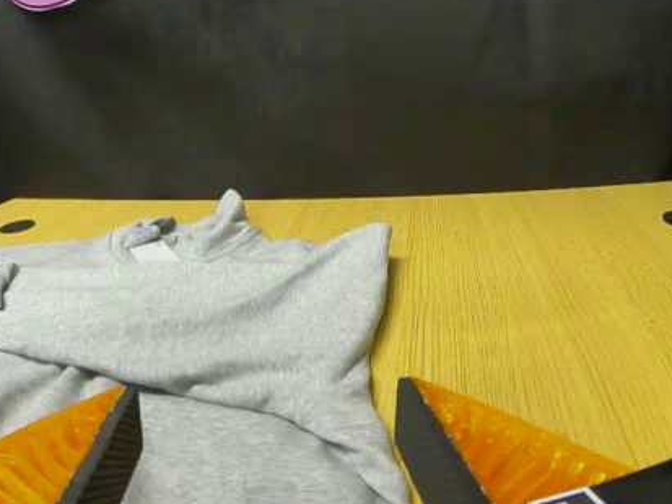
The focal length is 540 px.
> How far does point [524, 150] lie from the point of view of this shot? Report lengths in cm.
Point [524, 150] sits about 64.9cm away.
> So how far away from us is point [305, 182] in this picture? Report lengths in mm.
It's roughly 704mm from the lens.
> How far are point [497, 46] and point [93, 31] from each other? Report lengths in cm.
About 56.6cm.
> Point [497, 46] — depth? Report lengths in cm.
Somewhere near 59.1cm.
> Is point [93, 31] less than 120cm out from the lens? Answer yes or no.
yes
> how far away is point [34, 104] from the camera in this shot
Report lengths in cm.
Roughly 68.8cm.
